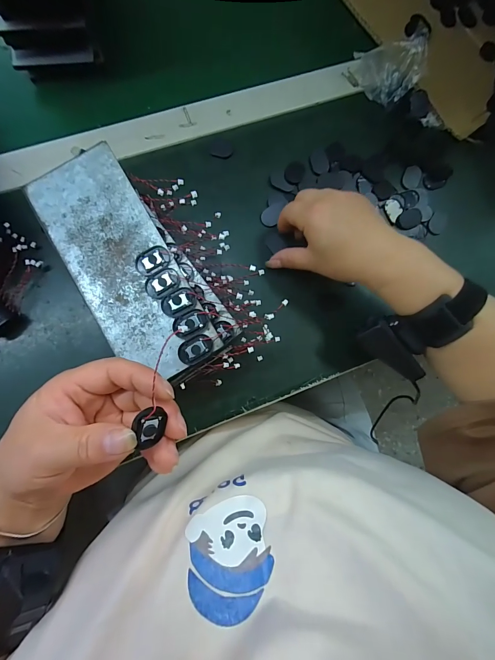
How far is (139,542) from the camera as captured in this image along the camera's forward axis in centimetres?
20.4

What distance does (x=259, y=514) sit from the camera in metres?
0.222

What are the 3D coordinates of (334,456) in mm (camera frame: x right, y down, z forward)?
(77, 111, 283)

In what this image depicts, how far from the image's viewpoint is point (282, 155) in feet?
1.183

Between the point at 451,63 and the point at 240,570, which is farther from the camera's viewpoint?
the point at 451,63

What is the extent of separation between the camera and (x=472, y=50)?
0.394 meters

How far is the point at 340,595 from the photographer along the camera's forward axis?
0.177m

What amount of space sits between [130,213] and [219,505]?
0.234 meters

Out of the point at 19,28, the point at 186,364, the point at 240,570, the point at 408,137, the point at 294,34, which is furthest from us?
the point at 294,34

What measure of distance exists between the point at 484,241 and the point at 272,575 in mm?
411

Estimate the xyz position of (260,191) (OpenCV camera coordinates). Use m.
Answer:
(0.014, -0.153, 0.353)

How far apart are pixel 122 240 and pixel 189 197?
0.069 m

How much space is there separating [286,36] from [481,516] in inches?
23.94

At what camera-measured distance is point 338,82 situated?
379mm

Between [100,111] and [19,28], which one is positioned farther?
[100,111]

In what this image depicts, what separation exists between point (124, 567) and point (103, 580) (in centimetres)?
1.3

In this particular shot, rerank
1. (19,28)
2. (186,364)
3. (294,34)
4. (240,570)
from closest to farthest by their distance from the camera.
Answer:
(240,570) → (186,364) → (19,28) → (294,34)

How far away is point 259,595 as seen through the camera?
19.4 cm

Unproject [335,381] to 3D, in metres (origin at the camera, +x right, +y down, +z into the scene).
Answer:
(0.163, 0.096, 0.592)

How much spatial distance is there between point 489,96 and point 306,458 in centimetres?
47.6

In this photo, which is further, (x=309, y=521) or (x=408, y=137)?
(x=408, y=137)

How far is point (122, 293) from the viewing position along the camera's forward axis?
0.260 metres

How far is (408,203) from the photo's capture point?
36.1cm
